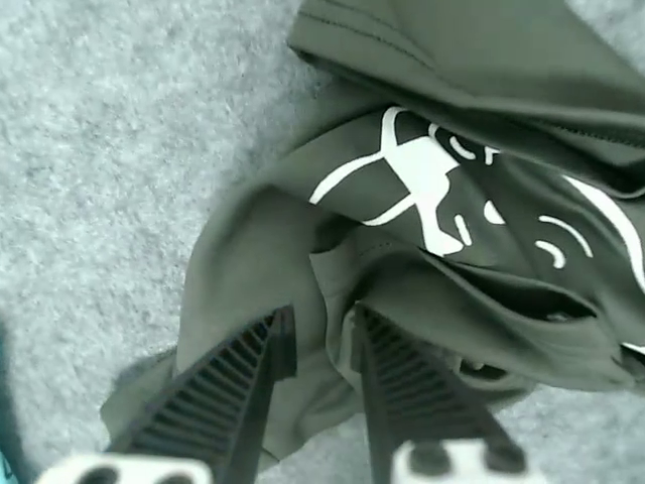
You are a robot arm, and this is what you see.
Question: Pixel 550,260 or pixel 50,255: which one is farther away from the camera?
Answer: pixel 50,255

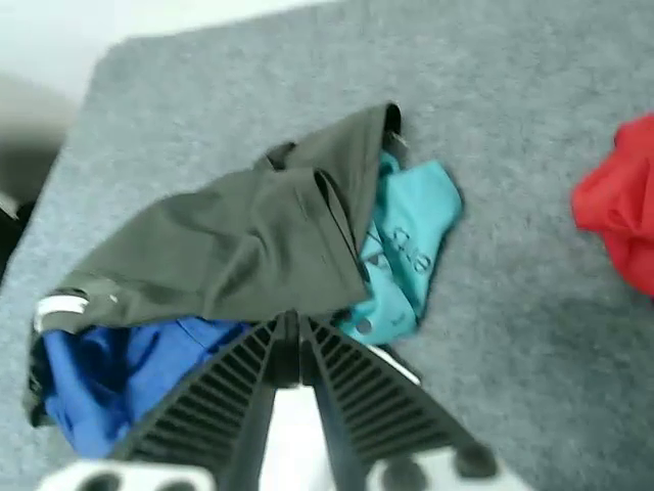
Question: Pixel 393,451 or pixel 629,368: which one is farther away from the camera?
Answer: pixel 629,368

